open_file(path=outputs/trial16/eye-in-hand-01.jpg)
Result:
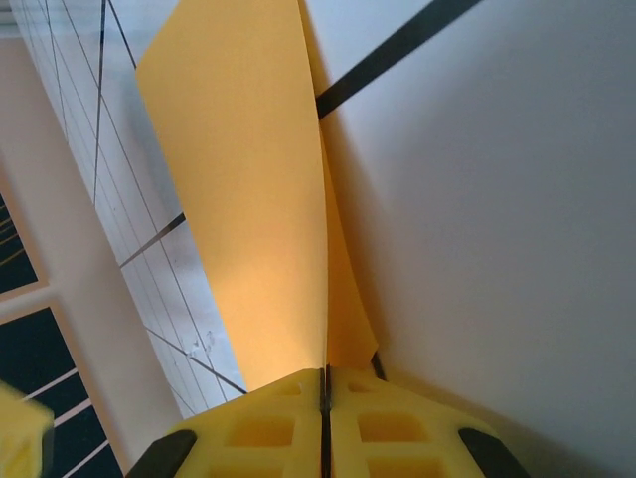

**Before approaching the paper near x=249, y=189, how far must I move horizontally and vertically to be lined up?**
left: 2.1 centimetres; up: 3.6 centimetres

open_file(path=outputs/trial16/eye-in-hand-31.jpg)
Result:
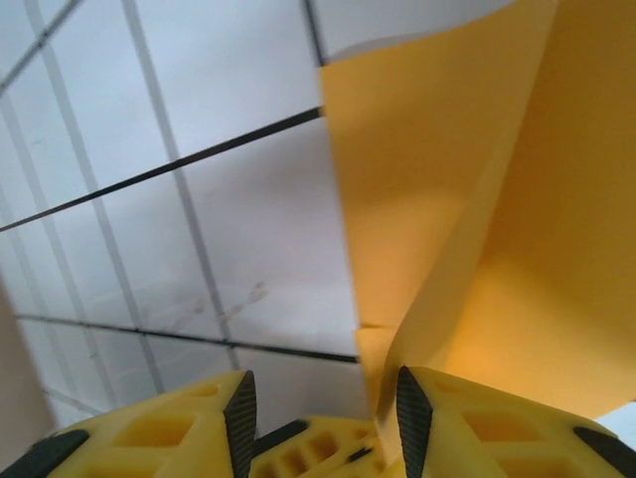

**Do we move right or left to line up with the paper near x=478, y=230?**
right

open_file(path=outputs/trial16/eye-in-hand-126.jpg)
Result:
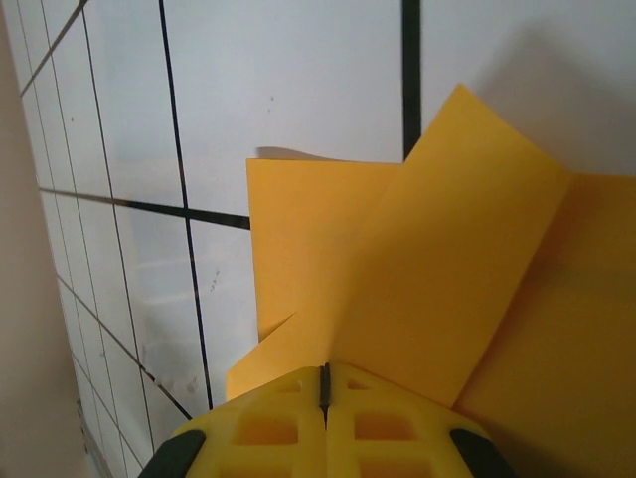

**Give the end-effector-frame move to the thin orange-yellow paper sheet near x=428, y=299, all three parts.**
right: 1.8 centimetres; up: 3.2 centimetres; back: 1.0 centimetres

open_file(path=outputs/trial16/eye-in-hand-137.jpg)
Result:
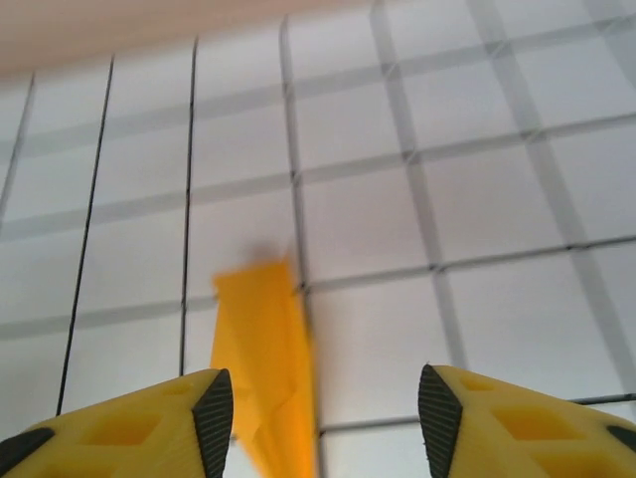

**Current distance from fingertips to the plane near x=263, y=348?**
~18.9 centimetres

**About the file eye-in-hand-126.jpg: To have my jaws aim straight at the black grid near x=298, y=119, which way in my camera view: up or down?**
up

